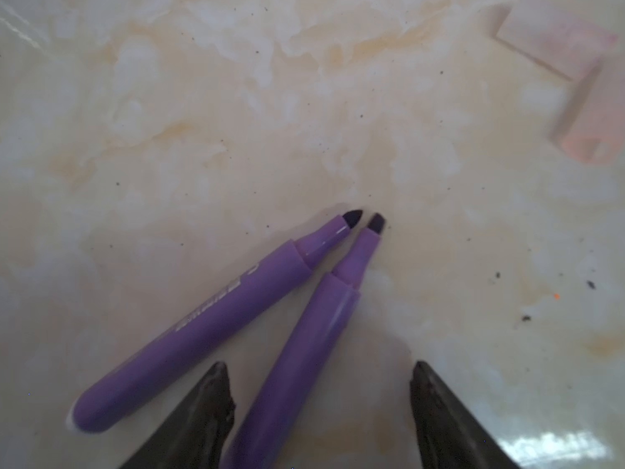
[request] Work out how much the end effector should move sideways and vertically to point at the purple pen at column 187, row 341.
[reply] Translate 4.4 centimetres to the left and 0.9 centimetres up.
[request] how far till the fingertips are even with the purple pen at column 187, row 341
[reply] Still 0.8 centimetres.
